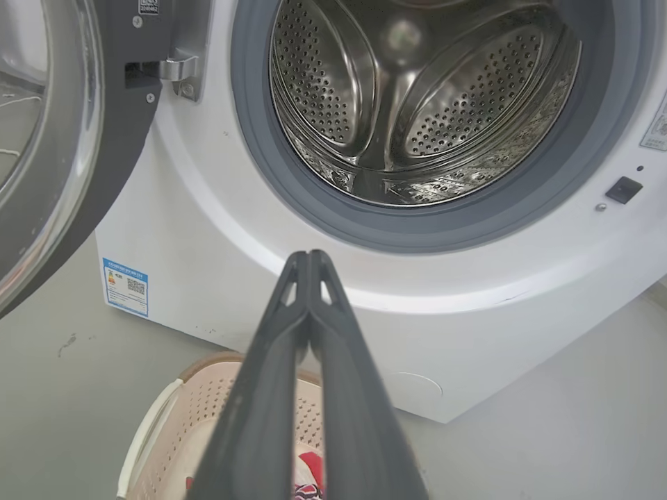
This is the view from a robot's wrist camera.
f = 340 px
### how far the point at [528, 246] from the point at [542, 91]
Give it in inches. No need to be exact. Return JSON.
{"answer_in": 16}

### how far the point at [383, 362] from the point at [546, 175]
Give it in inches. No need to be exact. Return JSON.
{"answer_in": 13}

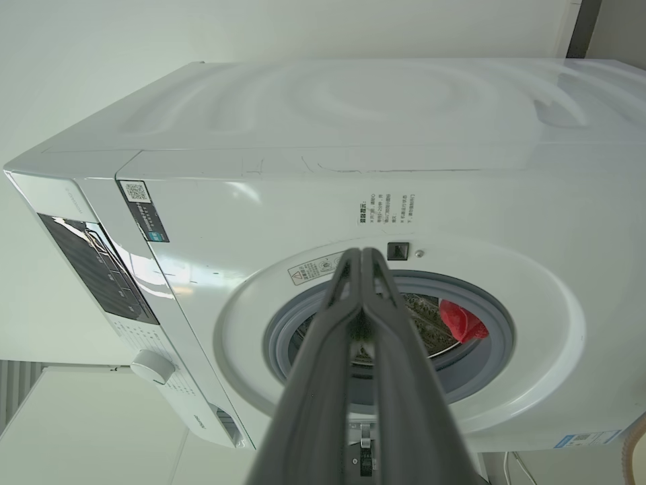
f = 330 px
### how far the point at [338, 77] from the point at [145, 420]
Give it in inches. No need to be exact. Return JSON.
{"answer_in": 58}

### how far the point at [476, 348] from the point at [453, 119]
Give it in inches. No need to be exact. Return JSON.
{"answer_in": 14}

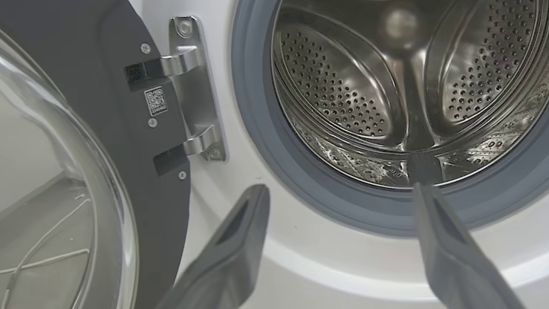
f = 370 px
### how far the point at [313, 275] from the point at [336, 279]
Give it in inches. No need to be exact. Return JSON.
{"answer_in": 1}

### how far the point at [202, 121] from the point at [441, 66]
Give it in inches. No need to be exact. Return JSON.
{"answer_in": 19}

